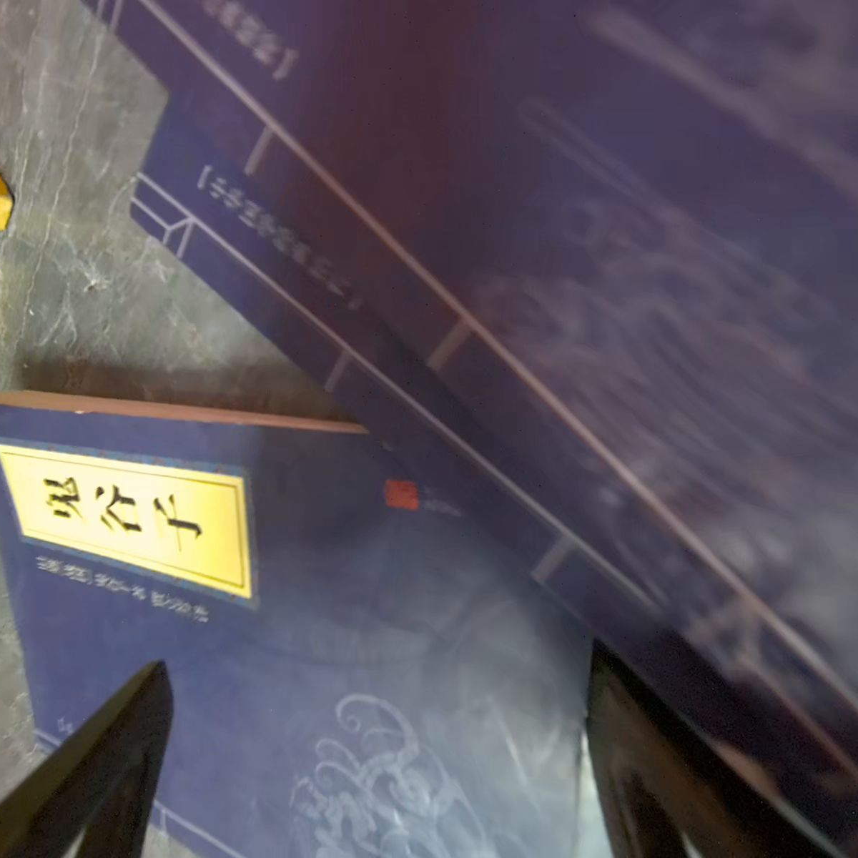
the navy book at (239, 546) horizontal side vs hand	Left
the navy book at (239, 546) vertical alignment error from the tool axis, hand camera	0.7cm up
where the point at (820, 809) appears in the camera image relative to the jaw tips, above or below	Below
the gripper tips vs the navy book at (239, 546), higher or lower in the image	Lower
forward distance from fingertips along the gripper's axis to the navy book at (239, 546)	3.2cm
